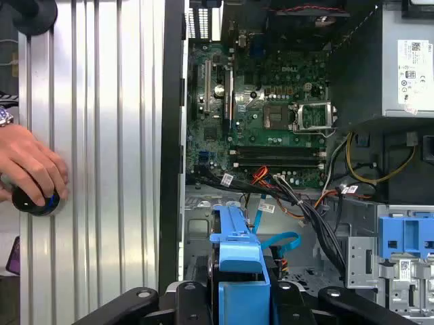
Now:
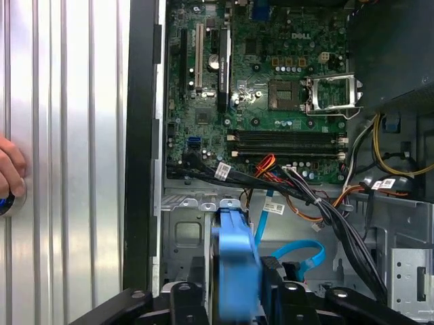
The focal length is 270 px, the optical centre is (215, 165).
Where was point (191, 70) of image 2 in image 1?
[201, 97]
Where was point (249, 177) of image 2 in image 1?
[247, 185]
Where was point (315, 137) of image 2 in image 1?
[300, 152]
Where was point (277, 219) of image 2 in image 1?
[270, 216]
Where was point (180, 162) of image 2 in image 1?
[192, 171]
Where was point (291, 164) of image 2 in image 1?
[280, 173]
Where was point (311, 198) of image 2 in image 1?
[295, 200]
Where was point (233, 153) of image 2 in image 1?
[235, 164]
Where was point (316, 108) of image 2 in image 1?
[301, 128]
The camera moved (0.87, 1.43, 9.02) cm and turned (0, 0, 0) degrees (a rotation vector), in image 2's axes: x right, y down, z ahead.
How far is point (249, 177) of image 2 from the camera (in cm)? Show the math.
Match in image 1: (247, 185)
Lens distortion: small
Without the rotation = (247, 185) rotated by (0, 0, 0) degrees = (247, 185)
Parallax in y = 185 - 177 = 8 px, too small to triangulate
Depth ≈ 28.9 cm
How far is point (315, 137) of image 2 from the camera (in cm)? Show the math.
Match in image 1: (300, 152)
Lens distortion: small
Without the rotation = (300, 152) rotated by (0, 0, 0) degrees = (300, 152)
Parallax in x = 300 - 315 = -15 px
Pixels from centre = 300 - 215 = 85 px
Depth = (focal length · move right - pixels from centre · move ahead) / parallax = (270 · 0.87 - 85 · 9.02) / (-15) = (234.9 - 766.7) / (-15) = -531.8 / (-15) = 35.5 cm
